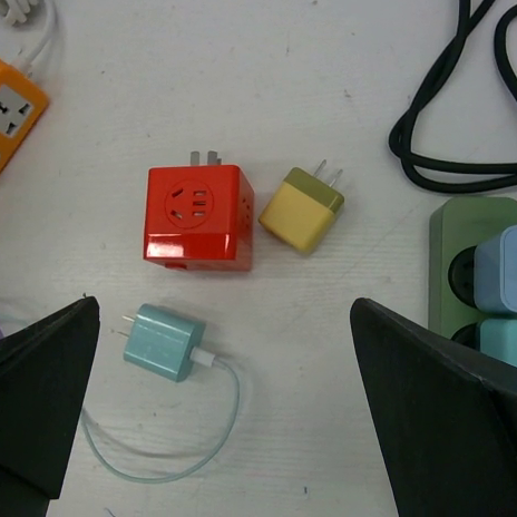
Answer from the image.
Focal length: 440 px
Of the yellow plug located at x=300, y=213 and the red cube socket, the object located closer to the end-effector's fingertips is the red cube socket.
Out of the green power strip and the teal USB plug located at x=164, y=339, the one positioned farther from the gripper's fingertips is the green power strip.
